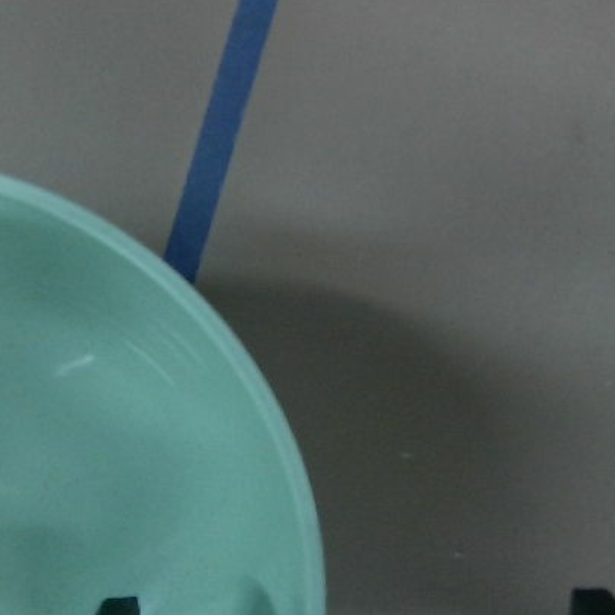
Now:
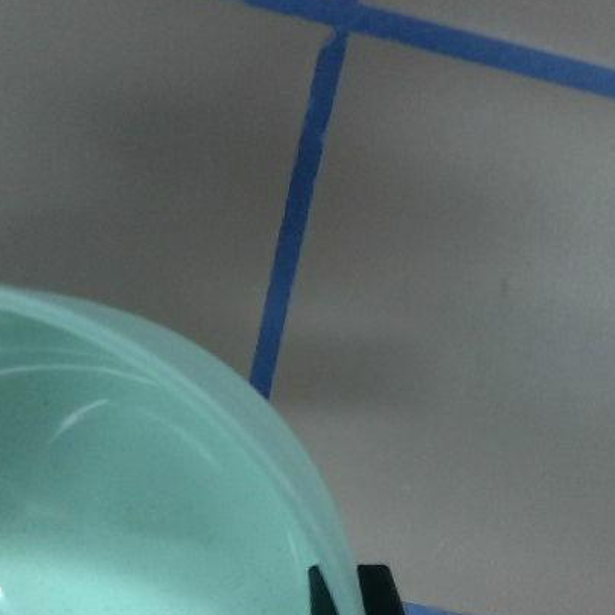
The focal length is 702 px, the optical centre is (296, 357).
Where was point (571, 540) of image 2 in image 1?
out of view
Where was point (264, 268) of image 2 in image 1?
[200, 73]
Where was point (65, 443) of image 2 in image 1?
out of view
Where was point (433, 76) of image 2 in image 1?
out of view
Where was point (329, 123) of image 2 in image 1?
out of view
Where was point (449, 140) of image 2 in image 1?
out of view
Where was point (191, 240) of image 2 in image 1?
[92, 20]
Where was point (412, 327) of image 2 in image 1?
[428, 186]
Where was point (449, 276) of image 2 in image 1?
[489, 106]
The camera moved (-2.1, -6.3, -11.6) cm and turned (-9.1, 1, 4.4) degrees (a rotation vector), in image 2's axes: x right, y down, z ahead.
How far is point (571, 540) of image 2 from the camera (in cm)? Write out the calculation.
In image 1: out of view, so can't triangulate
Depth ≈ 31.2 cm
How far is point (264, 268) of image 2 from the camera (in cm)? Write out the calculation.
In image 1: (200, 73)
Lens distortion: small
Corrected for the turn = (200, 73) rotated by (9.1, -1, -4.4) degrees = (151, -58)
Disparity in y = -58 - 268 = -326 px
Pixels from centre = -58 - 357 = -415 px
Depth = (focal length · move down - pixels from centre · move ahead) / disparity = (702 · (-6.3) - (-415) · (-11.6)) / (-326) = (-4422.6 - 4814) / (-326) = -9236.6 / (-326) = 28.3 cm
